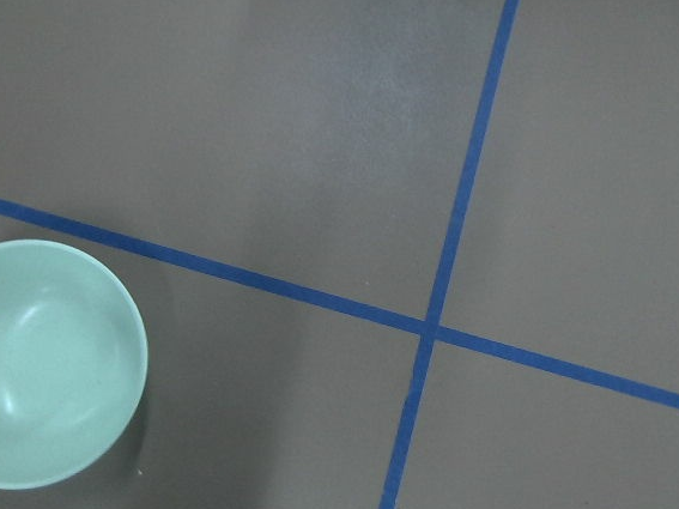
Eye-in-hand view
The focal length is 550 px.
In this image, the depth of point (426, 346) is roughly 37.9 cm.
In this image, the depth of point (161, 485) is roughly 35.1 cm.
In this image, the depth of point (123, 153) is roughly 38.5 cm.
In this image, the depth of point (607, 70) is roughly 42.3 cm.
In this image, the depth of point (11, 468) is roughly 30.8 cm.
